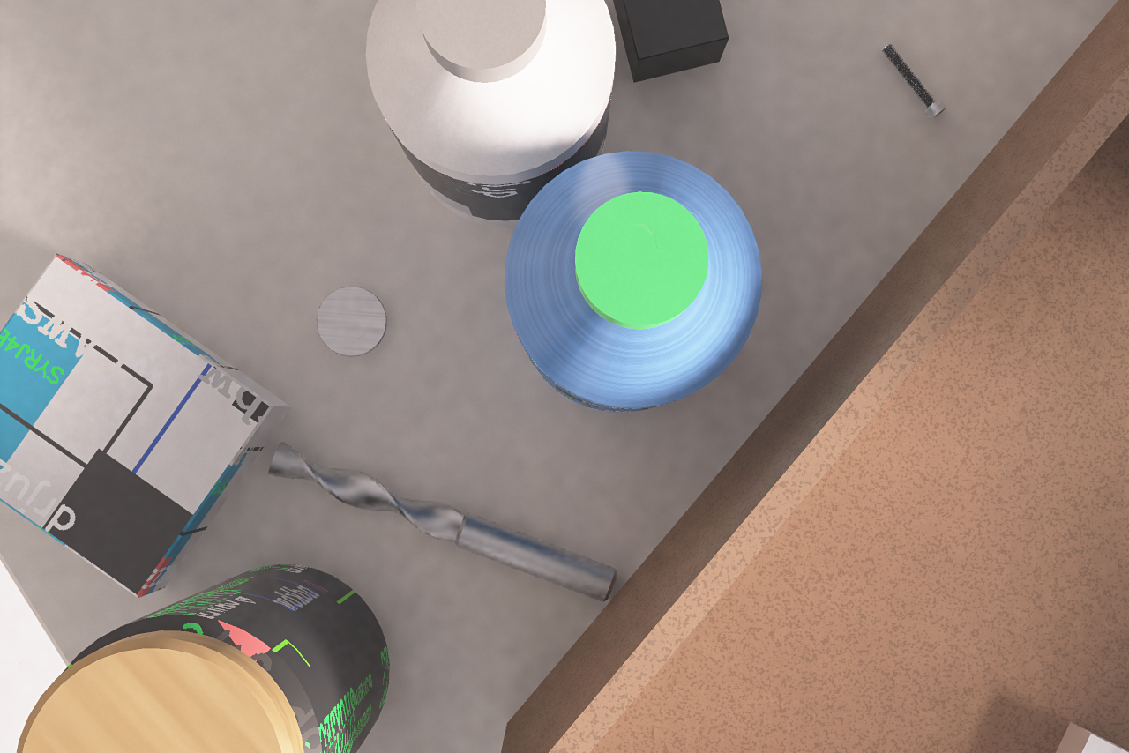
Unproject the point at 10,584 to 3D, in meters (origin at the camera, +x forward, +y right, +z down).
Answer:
(1.356, -0.527, 0.198)

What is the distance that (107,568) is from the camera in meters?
0.43

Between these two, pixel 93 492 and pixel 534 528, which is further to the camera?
pixel 534 528

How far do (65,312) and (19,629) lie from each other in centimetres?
102.7

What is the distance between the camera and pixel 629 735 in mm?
452

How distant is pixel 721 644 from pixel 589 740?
0.410 ft

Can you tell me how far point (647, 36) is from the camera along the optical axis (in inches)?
17.12

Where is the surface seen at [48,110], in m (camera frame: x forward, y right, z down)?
(0.464, -0.168, -0.086)

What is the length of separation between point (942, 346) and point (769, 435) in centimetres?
7.8

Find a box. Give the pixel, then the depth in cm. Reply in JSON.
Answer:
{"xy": [120, 426], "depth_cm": 43.0}

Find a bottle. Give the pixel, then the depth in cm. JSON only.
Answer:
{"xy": [492, 94], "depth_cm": 34.8}

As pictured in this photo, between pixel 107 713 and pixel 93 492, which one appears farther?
pixel 93 492

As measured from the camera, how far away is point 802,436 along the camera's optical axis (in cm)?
35.7

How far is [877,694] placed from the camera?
453mm

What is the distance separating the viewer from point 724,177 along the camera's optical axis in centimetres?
46.2

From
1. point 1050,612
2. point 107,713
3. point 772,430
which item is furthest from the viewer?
point 1050,612

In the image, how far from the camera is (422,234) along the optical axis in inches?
18.18

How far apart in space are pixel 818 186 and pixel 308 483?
0.19 m

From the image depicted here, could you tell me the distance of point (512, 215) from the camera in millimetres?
437
